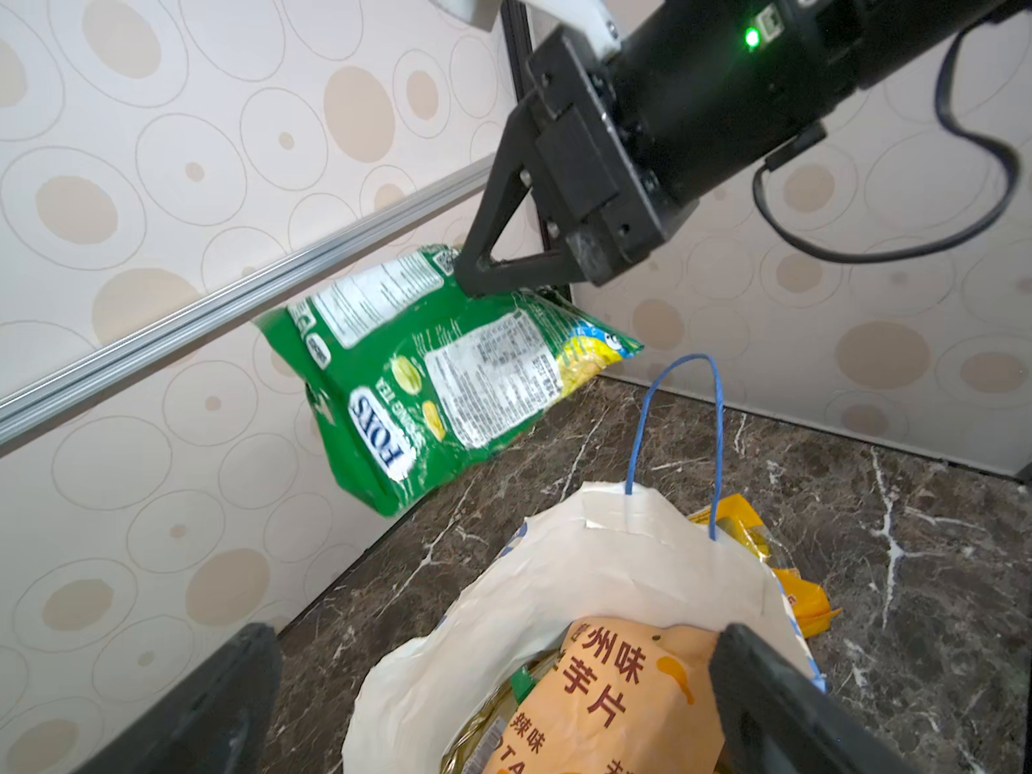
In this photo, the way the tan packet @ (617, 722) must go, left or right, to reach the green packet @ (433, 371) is left.
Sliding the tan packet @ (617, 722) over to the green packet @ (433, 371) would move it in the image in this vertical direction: up.
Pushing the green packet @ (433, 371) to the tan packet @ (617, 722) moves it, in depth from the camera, farther
